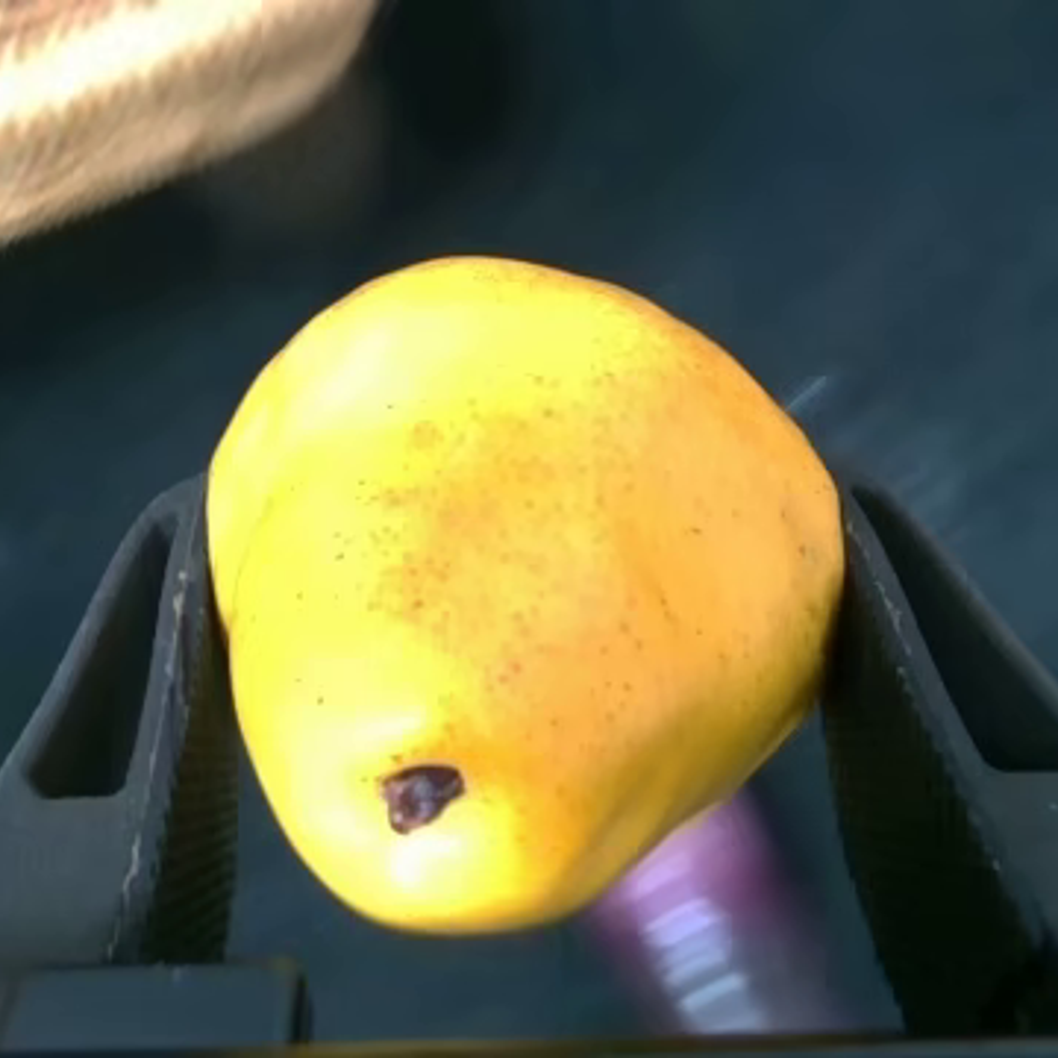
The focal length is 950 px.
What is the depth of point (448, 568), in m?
0.083
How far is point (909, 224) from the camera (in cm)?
21.8
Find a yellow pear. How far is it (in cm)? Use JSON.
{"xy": [524, 509], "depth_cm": 8.6}
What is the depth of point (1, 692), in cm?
19.2
